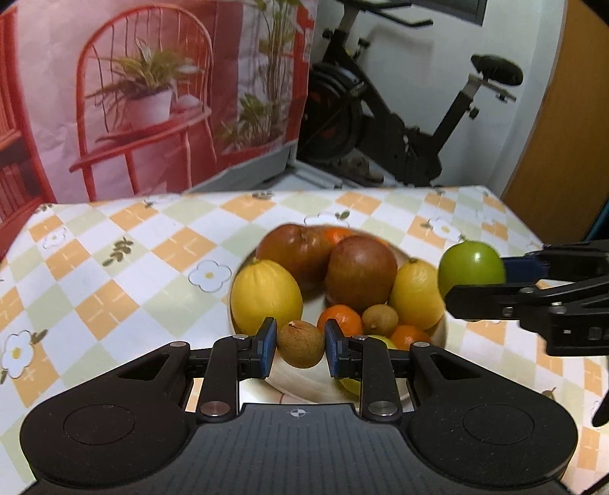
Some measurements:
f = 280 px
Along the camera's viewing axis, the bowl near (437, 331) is 23.3 cm out.
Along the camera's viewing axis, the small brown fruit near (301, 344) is 14.0 cm out.
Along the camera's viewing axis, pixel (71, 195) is 52.2 cm out.
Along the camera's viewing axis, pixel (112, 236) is 30.5 cm out.
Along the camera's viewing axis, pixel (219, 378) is 7.5 cm out.
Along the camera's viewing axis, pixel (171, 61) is 55.9 cm out.
